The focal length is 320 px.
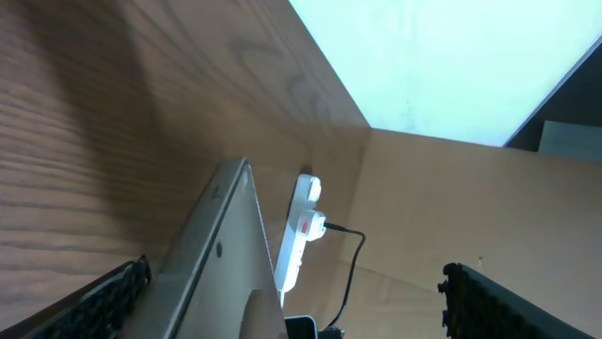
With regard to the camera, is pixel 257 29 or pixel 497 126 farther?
pixel 497 126

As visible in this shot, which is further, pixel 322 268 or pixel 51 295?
pixel 322 268

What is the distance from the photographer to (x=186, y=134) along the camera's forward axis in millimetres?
310

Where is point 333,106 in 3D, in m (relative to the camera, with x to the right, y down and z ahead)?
(0.066, -0.129, 0.660)

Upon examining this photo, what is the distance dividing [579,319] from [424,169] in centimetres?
47.9

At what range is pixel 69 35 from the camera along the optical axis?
20.2 cm

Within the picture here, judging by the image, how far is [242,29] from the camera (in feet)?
1.148

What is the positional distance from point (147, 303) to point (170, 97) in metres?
0.235

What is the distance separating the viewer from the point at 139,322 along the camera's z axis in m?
0.078

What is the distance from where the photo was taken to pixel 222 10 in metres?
0.317

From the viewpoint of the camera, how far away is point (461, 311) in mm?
85

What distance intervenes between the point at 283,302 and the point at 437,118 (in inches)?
20.98

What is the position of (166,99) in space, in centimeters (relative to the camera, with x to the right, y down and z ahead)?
(-11.6, -6.1, 28.0)

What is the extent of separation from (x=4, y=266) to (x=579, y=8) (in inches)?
20.48

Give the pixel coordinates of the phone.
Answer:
[302, 331]

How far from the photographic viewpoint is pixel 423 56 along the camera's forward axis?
0.483 metres

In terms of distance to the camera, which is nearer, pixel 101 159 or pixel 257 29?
pixel 101 159

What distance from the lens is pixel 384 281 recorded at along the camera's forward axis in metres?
0.883
